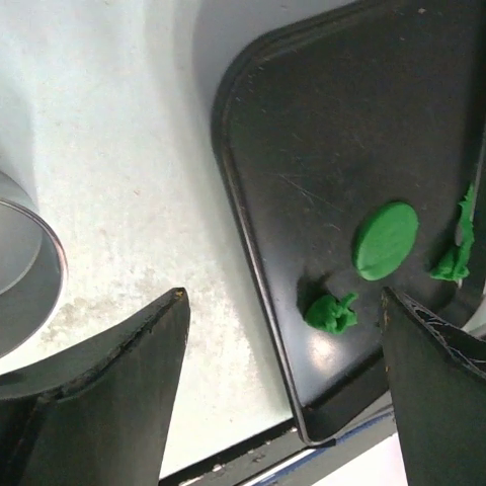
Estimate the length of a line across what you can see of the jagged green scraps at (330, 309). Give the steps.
Physical size ≈ 2.7 cm
Opposite edges: (330, 294), (330, 332)
Size in the image = 332 − 294 = 38 px
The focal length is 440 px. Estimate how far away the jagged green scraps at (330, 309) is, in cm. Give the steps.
Depth = focal length × physical size / size in the image = 440 × 2.7 / 38 = 31.3 cm
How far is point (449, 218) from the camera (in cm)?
37.0
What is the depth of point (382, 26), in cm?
22.6
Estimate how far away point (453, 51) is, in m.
0.27
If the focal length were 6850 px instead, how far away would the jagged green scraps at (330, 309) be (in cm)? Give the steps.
Depth = focal length × physical size / size in the image = 6850 × 2.7 / 38 = 486.7 cm
